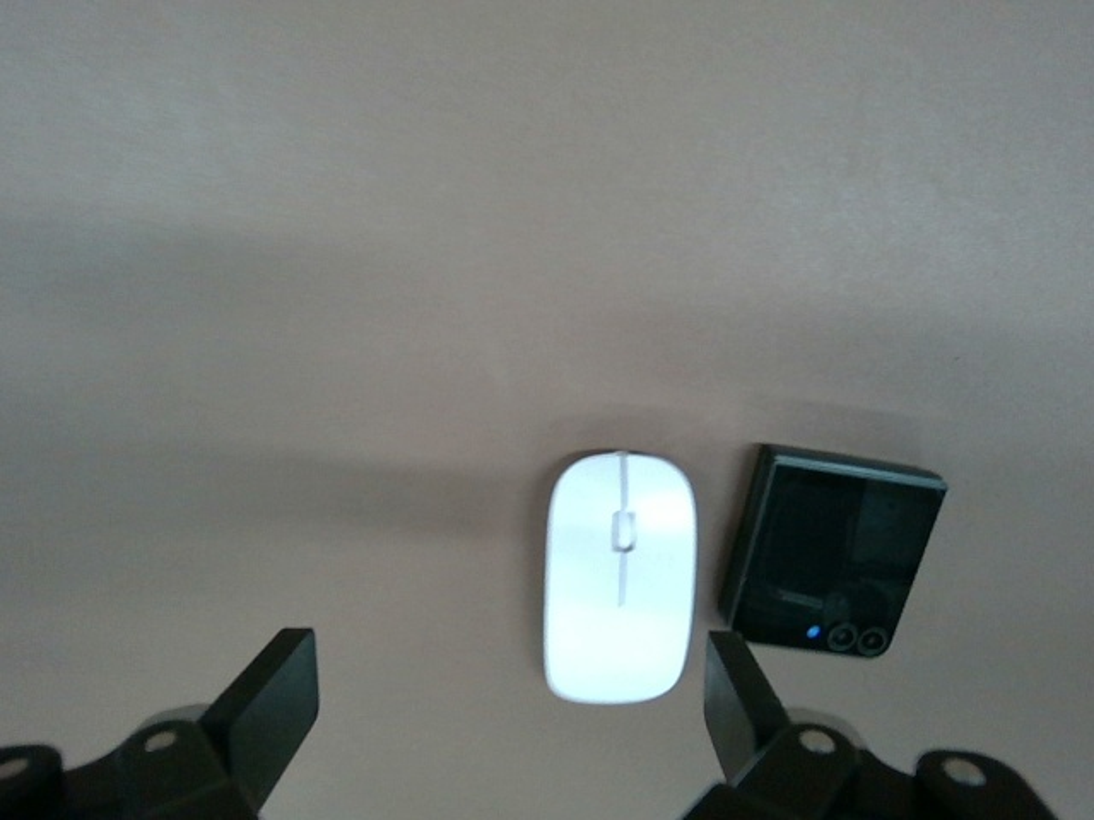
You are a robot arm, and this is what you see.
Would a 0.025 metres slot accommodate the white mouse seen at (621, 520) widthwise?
Nope

